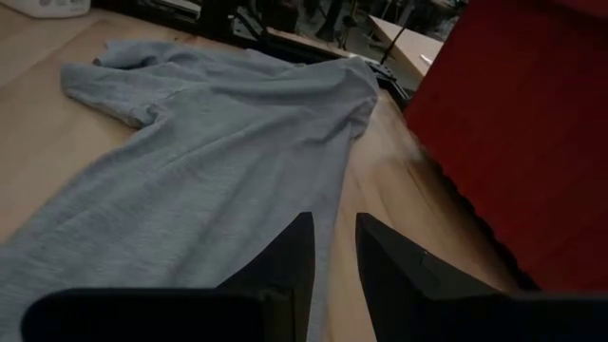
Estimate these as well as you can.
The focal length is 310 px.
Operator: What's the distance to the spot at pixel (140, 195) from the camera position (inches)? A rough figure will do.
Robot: 10 in
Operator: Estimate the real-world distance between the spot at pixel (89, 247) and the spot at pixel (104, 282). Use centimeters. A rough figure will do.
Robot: 3 cm
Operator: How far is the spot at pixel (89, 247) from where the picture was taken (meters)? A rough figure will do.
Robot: 0.20 m
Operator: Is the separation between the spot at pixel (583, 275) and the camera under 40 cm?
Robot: Yes
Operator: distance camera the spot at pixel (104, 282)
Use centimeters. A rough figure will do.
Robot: 19 cm
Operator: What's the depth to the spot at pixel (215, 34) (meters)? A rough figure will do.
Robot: 0.54 m
